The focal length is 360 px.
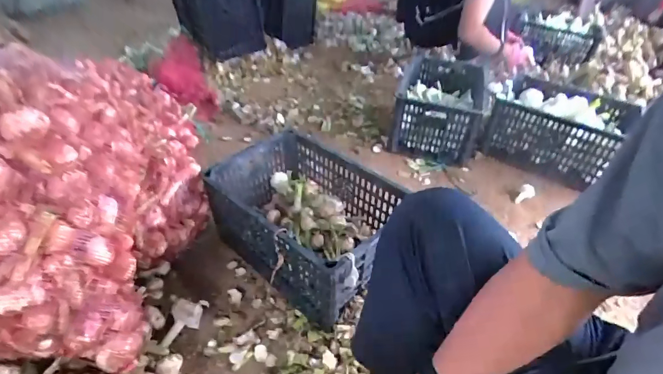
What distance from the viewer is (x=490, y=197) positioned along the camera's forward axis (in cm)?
121.6

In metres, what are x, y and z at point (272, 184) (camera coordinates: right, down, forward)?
(-0.170, -0.006, 1.050)

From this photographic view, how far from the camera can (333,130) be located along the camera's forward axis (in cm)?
160.5

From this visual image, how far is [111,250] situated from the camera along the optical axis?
0.617 metres

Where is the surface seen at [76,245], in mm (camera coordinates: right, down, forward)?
(-392, 90, 557)

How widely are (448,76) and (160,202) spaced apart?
1279 millimetres

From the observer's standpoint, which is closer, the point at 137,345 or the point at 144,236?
the point at 137,345

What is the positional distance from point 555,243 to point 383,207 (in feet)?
1.873

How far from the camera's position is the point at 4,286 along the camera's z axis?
492 mm

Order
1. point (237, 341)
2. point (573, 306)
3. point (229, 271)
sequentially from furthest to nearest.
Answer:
point (229, 271) > point (237, 341) > point (573, 306)

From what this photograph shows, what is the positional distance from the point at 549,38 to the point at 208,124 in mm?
2018

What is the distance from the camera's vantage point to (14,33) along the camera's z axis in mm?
2132

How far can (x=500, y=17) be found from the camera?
1.869 m

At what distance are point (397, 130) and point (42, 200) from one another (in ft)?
3.497

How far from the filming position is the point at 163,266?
89.7 centimetres

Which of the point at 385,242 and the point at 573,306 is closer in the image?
the point at 573,306

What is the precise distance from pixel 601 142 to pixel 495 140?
31.7 centimetres

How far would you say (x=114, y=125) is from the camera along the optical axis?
73.0 centimetres

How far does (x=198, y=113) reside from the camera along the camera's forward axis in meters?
1.582

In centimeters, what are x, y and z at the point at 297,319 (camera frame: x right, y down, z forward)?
(-7.9, 30.5, 83.3)

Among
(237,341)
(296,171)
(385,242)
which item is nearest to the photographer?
(385,242)

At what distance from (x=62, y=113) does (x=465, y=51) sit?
5.563 ft
